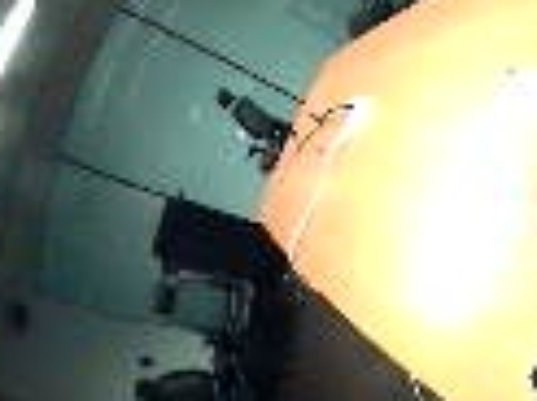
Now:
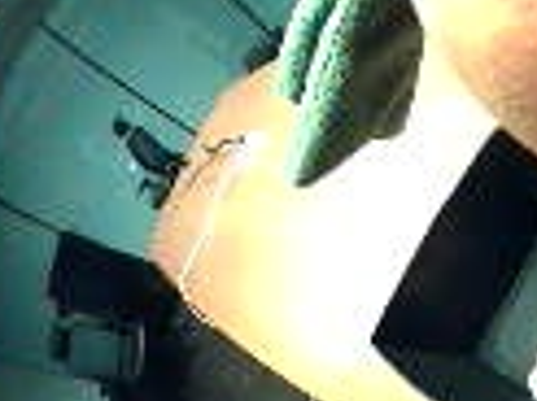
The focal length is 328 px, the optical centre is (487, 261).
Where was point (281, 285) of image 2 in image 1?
[395, 258]
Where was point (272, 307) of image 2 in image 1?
[385, 280]
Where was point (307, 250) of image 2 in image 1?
[424, 223]
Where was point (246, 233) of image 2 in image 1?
[357, 200]
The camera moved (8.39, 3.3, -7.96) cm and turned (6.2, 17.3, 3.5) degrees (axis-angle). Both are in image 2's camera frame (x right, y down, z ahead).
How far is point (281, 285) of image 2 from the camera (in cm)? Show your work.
In image 1: (395, 258)
Lens distortion: too large to triangulate
Depth by eye ≈ 80.0 cm
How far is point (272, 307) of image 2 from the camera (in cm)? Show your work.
In image 1: (385, 280)
Lens distortion: too large to triangulate
Depth by eye ≈ 78.9 cm
